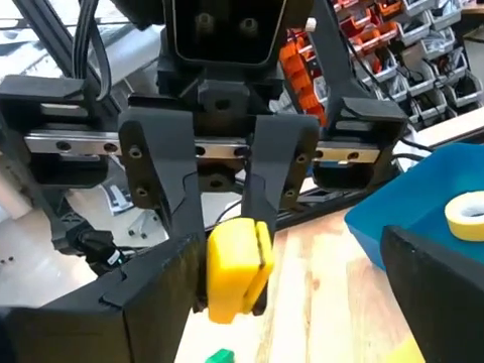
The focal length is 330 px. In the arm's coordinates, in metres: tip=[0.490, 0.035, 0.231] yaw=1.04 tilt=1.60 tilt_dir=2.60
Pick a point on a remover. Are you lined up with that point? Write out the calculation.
Remover: at (235, 267)
Going straight down, the gripper lands: below the picture
Error right in the picture ≈ -0.016 m
Error up in the picture ≈ -0.015 m, ignoring height (the point only appears above the landing spot because of the viewpoint)
Picture right, in the arm's axes = (cos(yaw), sin(yaw)) = (cos(1.04), sin(1.04)) = (0.506, 0.862)
Picture up, in the arm's axes = (-sin(yaw), cos(yaw)) = (-0.862, 0.506)
Move = error right × picture right + error up × picture up = -0.016 × (0.506, 0.862) + (-0.015) × (-0.862, 0.506) = (0.005, -0.021) m
Target = tip + move = (0.490, 0.035) + (0.005, -0.021) = (0.495, 0.014) m
Length of the move = √(0.005² + (-0.021)²) = 0.022 m
Lined up (within 0.02 m)? 0.022 ≥ 0.02, so no
